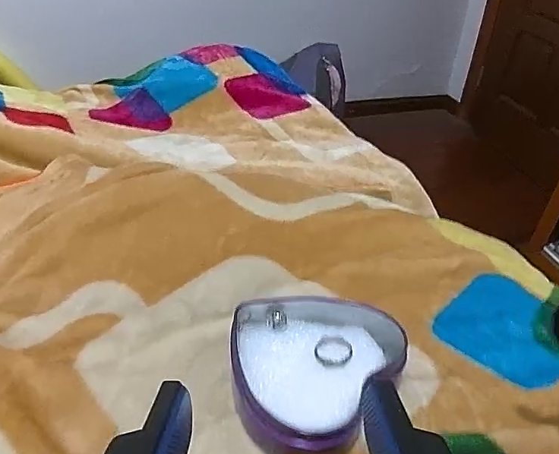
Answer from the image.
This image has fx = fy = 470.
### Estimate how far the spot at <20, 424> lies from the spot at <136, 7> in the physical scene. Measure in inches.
53.8 in.

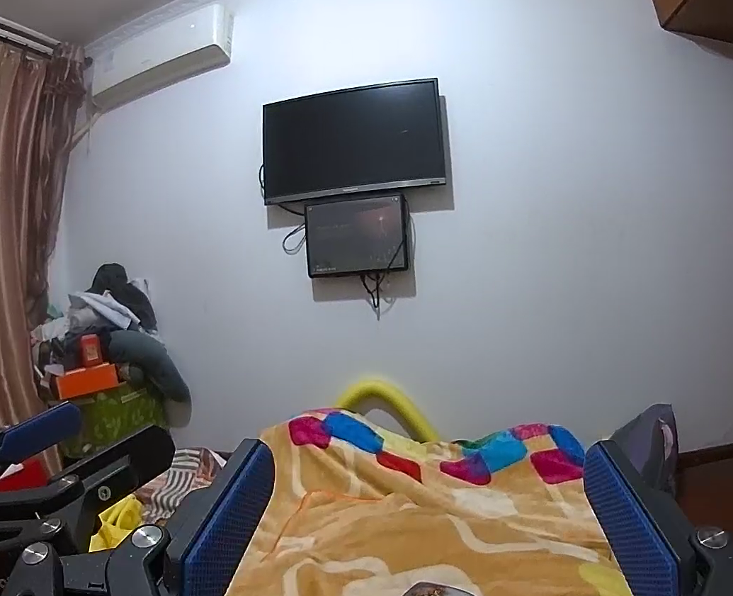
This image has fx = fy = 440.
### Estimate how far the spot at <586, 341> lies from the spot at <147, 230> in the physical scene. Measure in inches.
80.6 in.

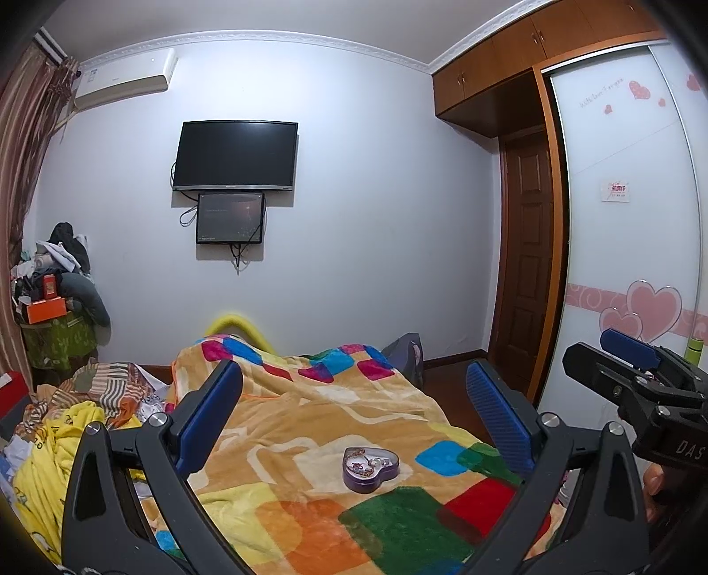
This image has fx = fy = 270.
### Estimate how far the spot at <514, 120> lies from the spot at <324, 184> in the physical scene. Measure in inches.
62.1 in.

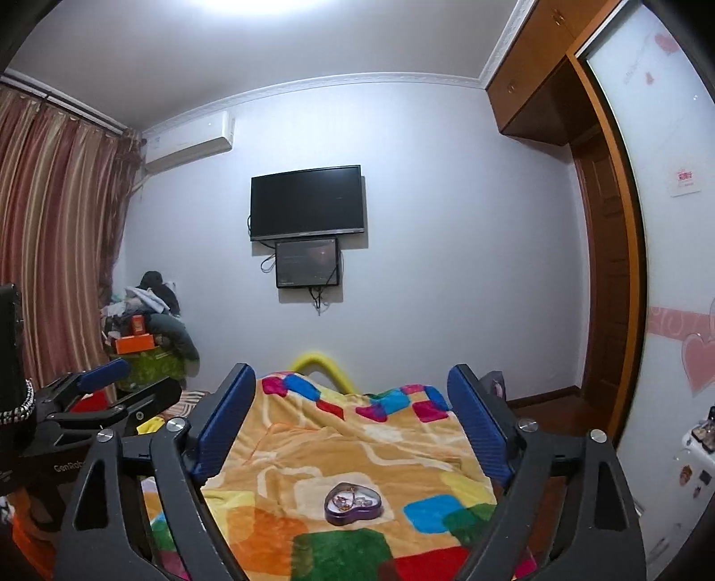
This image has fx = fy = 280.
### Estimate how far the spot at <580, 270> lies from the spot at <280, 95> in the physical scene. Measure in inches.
106.4 in.

